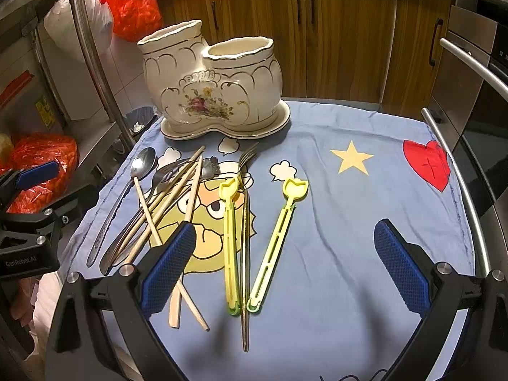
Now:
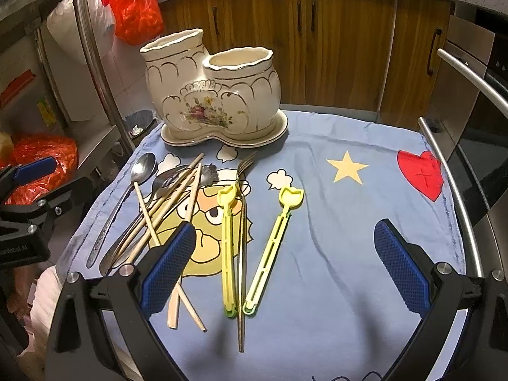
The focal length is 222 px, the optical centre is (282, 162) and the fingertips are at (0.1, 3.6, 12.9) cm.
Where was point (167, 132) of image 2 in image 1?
[166, 125]
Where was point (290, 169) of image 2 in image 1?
[293, 160]
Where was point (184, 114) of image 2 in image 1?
[184, 107]
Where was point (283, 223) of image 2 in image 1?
[288, 215]
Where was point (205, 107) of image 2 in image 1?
[204, 98]
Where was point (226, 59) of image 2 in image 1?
[225, 49]
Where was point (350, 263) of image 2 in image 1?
[357, 258]
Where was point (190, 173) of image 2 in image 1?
[191, 167]
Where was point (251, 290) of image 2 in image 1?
[255, 287]
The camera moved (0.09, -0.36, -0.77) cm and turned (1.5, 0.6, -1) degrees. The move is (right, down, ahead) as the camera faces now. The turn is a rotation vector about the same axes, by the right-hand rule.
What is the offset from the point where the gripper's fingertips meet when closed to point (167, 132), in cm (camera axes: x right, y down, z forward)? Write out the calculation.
In image 1: (166, 125)
Lens distortion: too large to triangulate
Depth ≈ 29.2 cm
Right of the camera ≈ -17.0 cm
Down from the camera ≈ -4.5 cm
From the fingertips = (right, down, depth) − fingertips = (-17.0, -4.5, 29.2) − (0.1, 3.6, 12.9) = (-17.1, -8.1, 16.3) cm
Is that point where the fingertips would close? no
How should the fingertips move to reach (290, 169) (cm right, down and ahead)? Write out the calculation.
In image 1: (293, 160)
Lens distortion: small
Without the rotation = (293, 160) rotated by (-1.5, -0.6, 1) degrees = (291, 166)
Disparity in y = 166 − 169 = -3 px, too small to triangulate
Depth ≈ 26.3 cm
Right of the camera = (x − centre x) × depth / focal length = (290 − 282) × 26.3 / 222 = 0.9 cm
Down from the camera = (y − centre y) × depth / focal length = (169 − 162) × 26.3 / 222 = 0.8 cm
From the fingertips = (right, down, depth) − fingertips = (0.9, 0.8, 26.3) − (0.1, 3.6, 12.9) = (0.8, -2.8, 13.4) cm
Is that point where the fingertips would close? no
